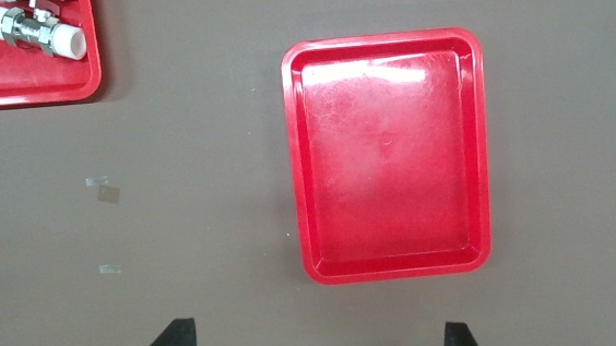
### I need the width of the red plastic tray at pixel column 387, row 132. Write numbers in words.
Twenty-six centimetres.

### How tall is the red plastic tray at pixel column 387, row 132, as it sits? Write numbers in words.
Three centimetres.

